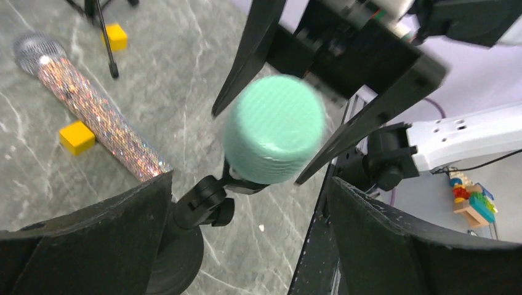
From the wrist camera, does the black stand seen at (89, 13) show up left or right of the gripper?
left
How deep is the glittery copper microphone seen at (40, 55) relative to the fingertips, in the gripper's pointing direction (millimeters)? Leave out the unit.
185
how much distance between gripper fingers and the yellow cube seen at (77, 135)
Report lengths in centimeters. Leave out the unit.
24.8
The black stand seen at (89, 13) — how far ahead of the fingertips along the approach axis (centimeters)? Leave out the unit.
30.9
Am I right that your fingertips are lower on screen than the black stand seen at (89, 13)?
yes
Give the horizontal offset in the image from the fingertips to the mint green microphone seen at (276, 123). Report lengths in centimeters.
1.2 to the right
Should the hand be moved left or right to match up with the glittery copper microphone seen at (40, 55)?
left
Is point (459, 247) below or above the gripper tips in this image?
below
